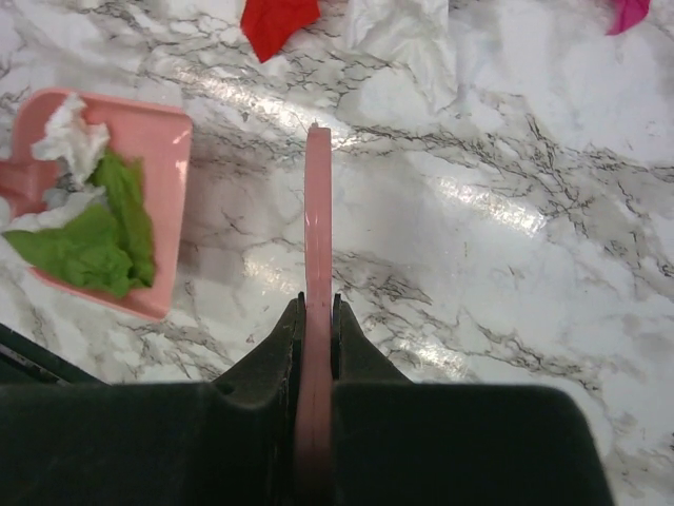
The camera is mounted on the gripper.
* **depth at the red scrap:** 31 cm
